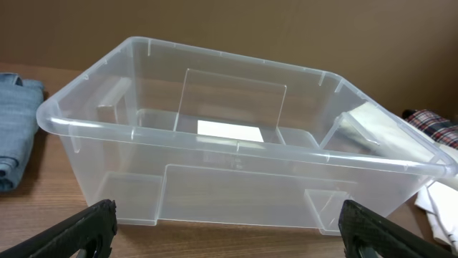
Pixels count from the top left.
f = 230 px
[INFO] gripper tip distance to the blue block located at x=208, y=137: no blue block in this image
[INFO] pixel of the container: x=236, y=165
